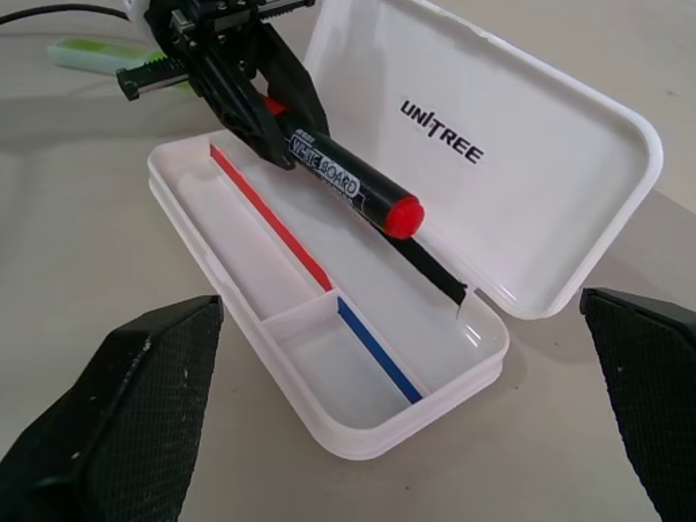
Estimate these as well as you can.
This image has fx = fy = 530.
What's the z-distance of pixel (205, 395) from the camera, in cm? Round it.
10 cm
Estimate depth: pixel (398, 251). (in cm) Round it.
23 cm
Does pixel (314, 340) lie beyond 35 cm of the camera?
No
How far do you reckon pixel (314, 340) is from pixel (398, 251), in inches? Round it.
2 in
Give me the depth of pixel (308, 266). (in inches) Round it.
9 in
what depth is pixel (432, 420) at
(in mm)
185 mm
